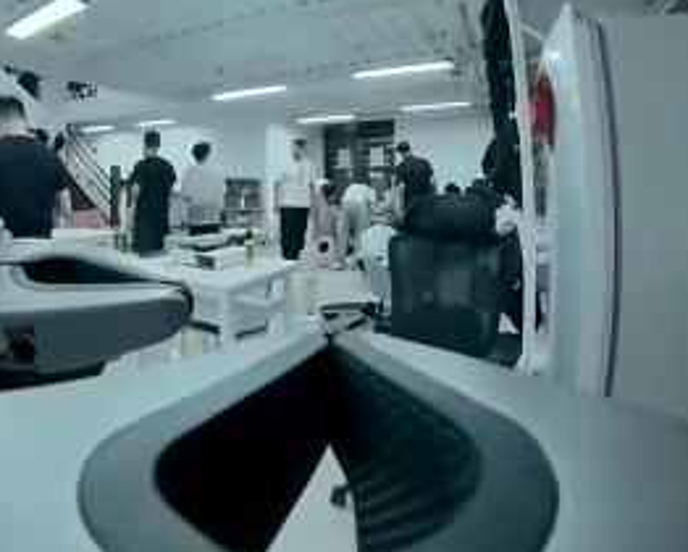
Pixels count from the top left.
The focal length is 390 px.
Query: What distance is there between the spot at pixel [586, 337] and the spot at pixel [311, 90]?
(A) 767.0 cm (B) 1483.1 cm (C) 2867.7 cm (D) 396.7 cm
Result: D
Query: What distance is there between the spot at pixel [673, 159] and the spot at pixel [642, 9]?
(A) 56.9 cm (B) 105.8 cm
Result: B
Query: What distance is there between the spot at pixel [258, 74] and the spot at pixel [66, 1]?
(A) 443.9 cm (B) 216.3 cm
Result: B
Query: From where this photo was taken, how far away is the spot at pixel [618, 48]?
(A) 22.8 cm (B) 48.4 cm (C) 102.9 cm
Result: B
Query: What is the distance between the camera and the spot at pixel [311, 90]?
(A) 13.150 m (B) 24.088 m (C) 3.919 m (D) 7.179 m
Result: C
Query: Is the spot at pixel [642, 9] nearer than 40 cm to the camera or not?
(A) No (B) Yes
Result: A
